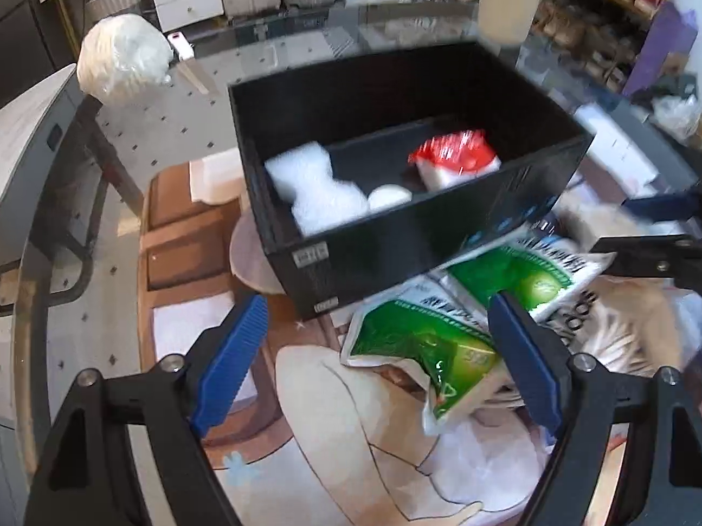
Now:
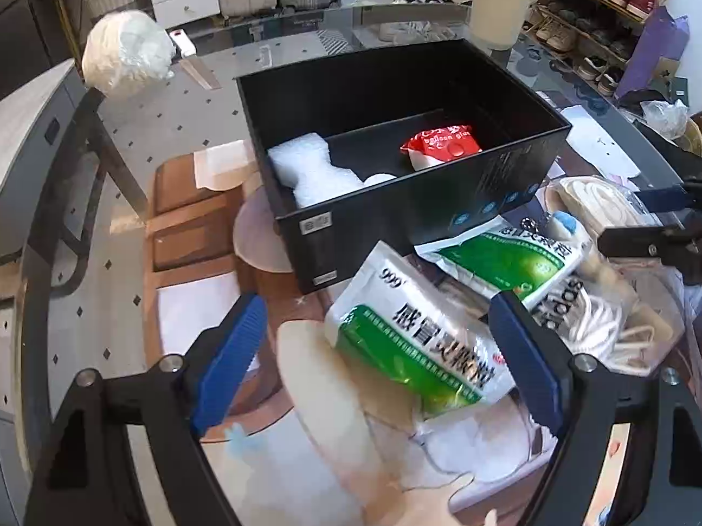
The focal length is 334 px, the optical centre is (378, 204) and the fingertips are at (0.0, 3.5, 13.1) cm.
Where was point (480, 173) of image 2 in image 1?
[494, 188]
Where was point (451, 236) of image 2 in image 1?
[463, 255]
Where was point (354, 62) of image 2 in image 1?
[356, 66]
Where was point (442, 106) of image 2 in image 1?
[452, 111]
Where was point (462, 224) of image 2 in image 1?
[475, 243]
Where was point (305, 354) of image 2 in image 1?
[305, 382]
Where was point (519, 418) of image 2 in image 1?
[530, 445]
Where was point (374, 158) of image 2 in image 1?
[379, 169]
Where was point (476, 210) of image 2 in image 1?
[490, 229]
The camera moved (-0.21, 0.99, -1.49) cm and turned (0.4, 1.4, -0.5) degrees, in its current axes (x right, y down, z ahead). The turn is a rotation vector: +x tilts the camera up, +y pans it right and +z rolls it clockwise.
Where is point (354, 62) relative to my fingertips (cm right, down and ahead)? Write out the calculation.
In image 1: (356, 66)
Lens distortion: small
Corrected for the turn = (356, 66) rotated by (-0.4, -1.4, 0.5) degrees = (349, 68)
Shift in y = 68 − 62 = 6 px, too small to triangulate
Depth by eye ≈ 21.3 cm
Right of the camera ≈ -1.6 cm
Down from the camera ≈ -9.7 cm
From the fingertips = (right, down, depth) − fingertips = (-1.6, -9.7, 21.3) − (0.0, 3.5, 13.1) = (-1.6, -13.2, 8.2) cm
Would the fingertips close on that exact spot? no
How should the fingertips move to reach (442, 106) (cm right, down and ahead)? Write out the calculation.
In image 1: (452, 111)
Lens distortion: small
Corrected for the turn = (452, 111) rotated by (-0.4, -1.4, 0.5) degrees = (444, 115)
Shift in y = 115 − 106 = 9 px, too small to triangulate
Depth by eye ≈ 27.3 cm
Right of the camera ≈ 5.5 cm
Down from the camera ≈ -8.4 cm
From the fingertips = (right, down, depth) − fingertips = (5.5, -8.4, 27.3) − (0.0, 3.5, 13.1) = (5.5, -11.9, 14.2) cm
Would the fingertips close on that exact spot? no
